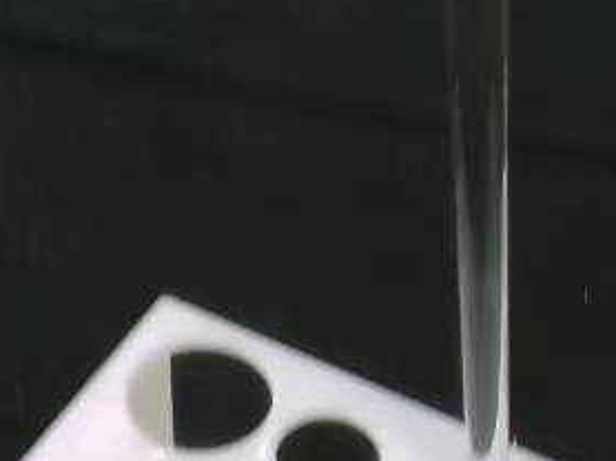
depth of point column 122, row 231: 452 millimeters
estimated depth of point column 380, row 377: 411 millimeters
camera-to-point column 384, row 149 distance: 488 millimeters
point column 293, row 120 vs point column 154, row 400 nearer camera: Point column 154, row 400
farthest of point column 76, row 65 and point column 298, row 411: Point column 76, row 65
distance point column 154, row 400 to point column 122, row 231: 168 millimeters
